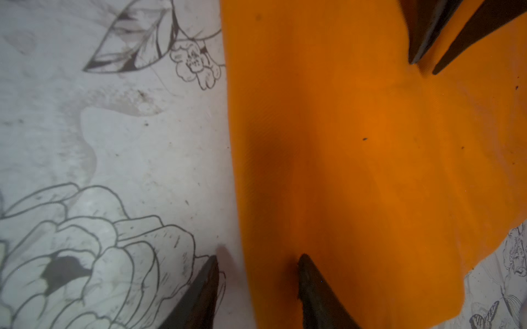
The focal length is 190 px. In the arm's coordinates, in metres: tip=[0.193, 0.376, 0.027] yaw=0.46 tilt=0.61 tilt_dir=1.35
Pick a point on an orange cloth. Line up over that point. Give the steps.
Orange cloth: at (398, 206)
Where the gripper would land: (251, 255)
Offset right in the picture ≈ 0.113 m
Offset up in the picture ≈ 0.020 m
Picture right, in the arm's axes = (cos(yaw), sin(yaw)) = (cos(0.46), sin(0.46)) = (0.896, 0.444)
Picture up, in the arm's axes = (-sin(yaw), cos(yaw)) = (-0.444, 0.896)
Move = offset right × picture right + offset up × picture up = 0.113 × (0.896, 0.444) + 0.020 × (-0.444, 0.896) = (0.092, 0.068) m
Target = tip + move = (0.193, 0.376) + (0.092, 0.068) = (0.285, 0.444) m
Distance to move = √(0.092² + 0.068²) = 0.114 m
Lined up already (within 0.02 m)? 0.114 ≥ 0.02, so no
